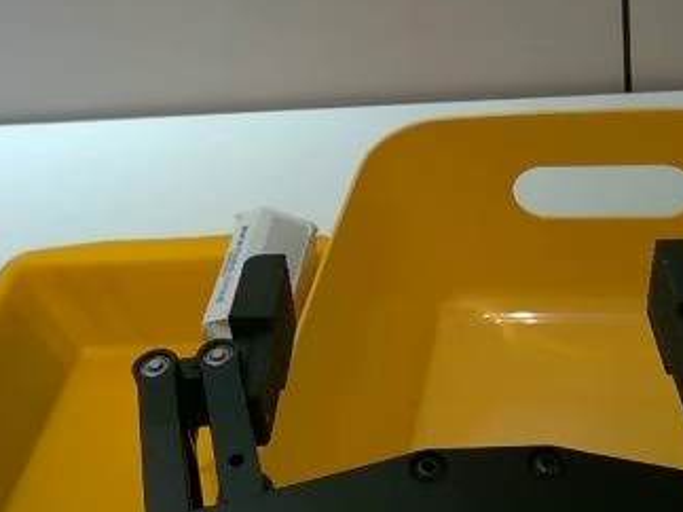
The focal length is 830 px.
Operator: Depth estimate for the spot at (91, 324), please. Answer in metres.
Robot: 0.458 metres
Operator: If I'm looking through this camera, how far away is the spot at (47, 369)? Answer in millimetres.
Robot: 454 millimetres
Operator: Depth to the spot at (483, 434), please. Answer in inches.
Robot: 15.2 inches
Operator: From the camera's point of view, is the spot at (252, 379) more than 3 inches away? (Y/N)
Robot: Y
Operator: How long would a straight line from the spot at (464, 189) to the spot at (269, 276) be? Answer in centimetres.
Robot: 21.9 centimetres
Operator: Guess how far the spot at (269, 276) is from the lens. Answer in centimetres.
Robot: 17.0 centimetres
